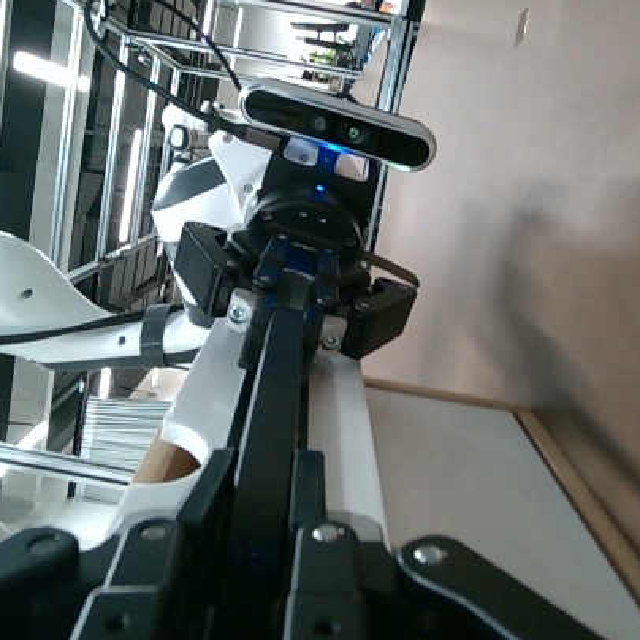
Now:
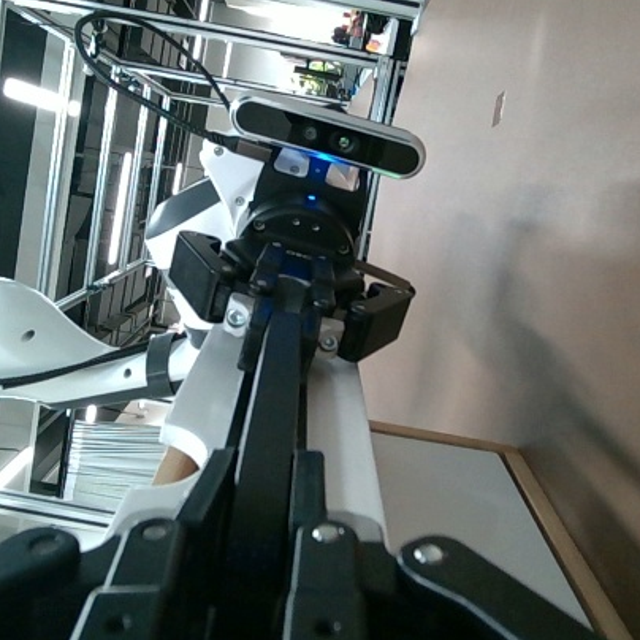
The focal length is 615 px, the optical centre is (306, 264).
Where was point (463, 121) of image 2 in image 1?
[484, 49]
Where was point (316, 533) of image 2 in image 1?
on the gripper
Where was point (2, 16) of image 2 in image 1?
out of view
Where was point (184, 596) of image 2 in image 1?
on the gripper
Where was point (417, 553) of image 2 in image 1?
on the gripper
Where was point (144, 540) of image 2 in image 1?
on the gripper
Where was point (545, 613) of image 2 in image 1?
on the gripper
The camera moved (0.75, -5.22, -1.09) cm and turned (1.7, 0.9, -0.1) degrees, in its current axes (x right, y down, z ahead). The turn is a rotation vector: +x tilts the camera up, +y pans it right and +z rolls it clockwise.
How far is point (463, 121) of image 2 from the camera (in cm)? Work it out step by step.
In image 1: (484, 49)
Lens distortion: small
With the camera's turn undone = (484, 49) rotated by (-1.7, -0.9, 0.1) degrees = (472, 70)
Parallax in y = 70 − 121 = -51 px
Pixels from centre = 70 − 264 = -194 px
Depth = (focal length × move down − pixels from centre × move ahead) / parallax = (615 × (-5.22) − (-194) × (-1.09)) / (-51) = (-3210.3 − 211.46) / (-51) = -3421.76 / (-51) = 67.1 cm
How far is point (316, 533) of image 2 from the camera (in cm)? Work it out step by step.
In image 1: it moves with the camera, so can't triangulate
Estimated depth ≈ 11.8 cm
